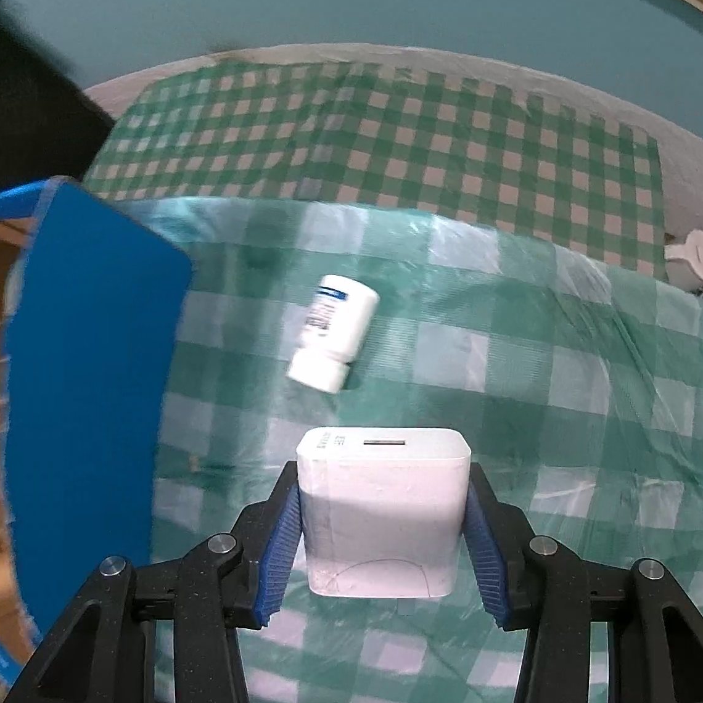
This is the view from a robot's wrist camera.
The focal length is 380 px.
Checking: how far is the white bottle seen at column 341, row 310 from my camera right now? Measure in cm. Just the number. 15.9
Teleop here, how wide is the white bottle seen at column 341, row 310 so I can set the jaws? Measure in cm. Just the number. 2.6
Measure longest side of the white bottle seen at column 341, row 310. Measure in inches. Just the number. 1.9
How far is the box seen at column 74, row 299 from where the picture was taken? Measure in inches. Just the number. 4.4
